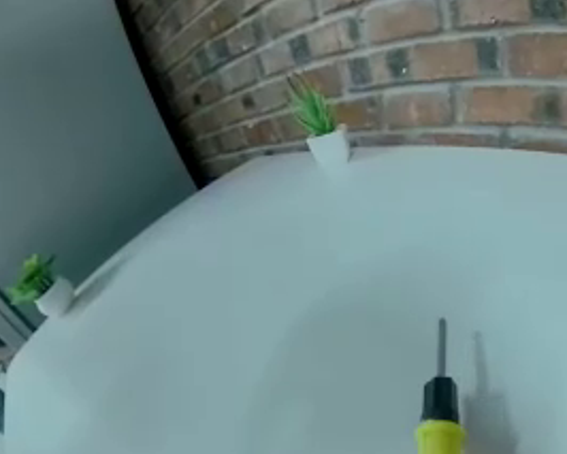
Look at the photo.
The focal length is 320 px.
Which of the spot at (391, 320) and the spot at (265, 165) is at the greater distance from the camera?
The spot at (265, 165)
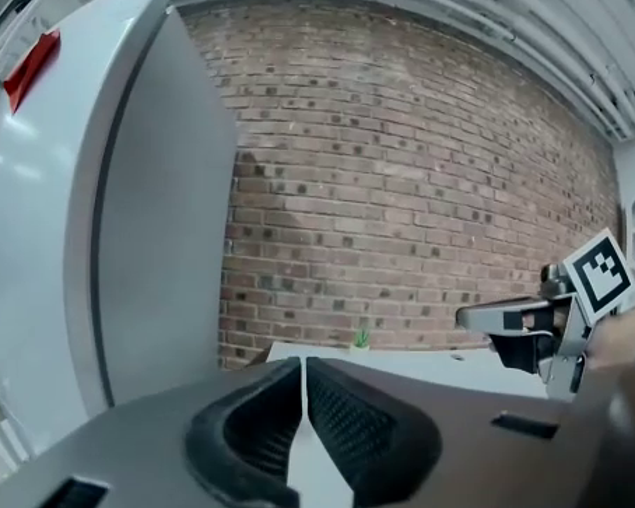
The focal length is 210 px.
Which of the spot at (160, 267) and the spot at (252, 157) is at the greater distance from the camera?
The spot at (252, 157)
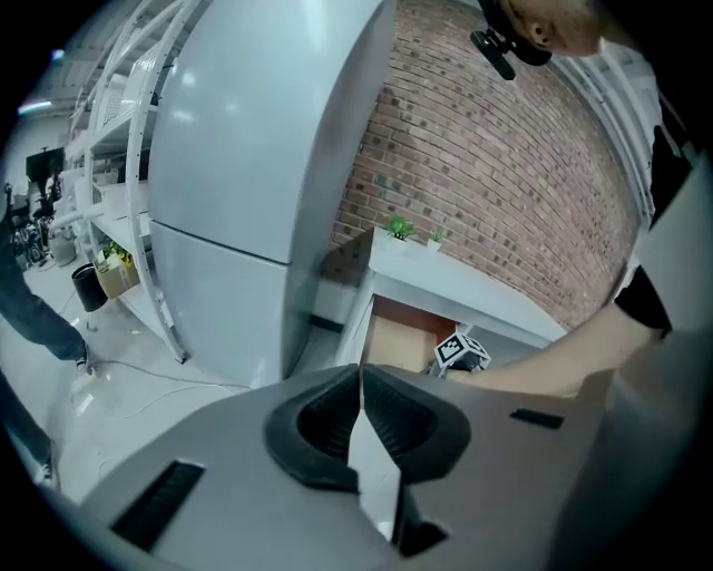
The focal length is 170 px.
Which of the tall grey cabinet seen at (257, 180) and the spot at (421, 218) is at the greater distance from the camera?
The spot at (421, 218)
